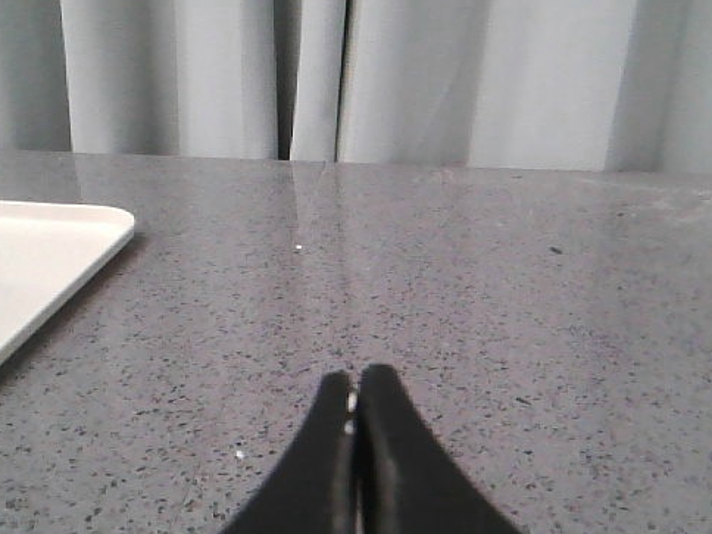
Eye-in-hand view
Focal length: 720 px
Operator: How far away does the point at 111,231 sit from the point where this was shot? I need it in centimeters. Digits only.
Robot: 46.2
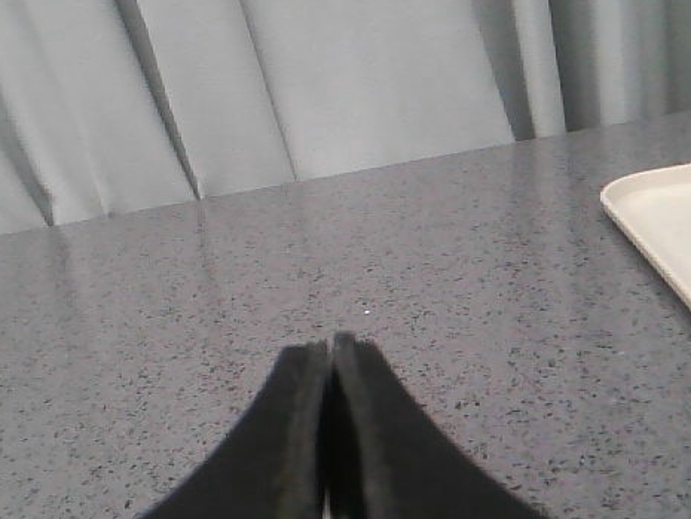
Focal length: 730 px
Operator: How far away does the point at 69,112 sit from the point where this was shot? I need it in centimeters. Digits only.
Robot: 61.7
